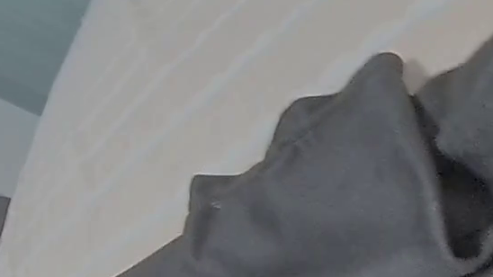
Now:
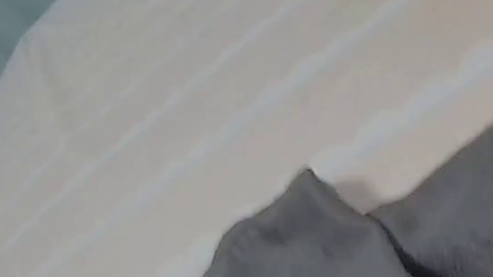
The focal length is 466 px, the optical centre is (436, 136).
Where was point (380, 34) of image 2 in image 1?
out of view
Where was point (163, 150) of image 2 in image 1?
[232, 46]
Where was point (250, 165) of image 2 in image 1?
[308, 49]
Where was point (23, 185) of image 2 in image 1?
[109, 95]
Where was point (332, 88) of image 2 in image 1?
out of view
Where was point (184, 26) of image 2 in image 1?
out of view
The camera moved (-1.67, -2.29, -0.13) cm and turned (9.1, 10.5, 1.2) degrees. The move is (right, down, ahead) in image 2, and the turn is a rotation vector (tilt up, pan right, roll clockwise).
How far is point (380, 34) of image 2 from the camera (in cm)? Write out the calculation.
Match in image 1: out of view, so can't triangulate
Estimated depth ≈ 24.9 cm
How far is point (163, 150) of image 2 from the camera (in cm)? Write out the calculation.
Match in image 1: (232, 46)
Lens distortion: too large to triangulate
Estimated depth ≈ 29.5 cm
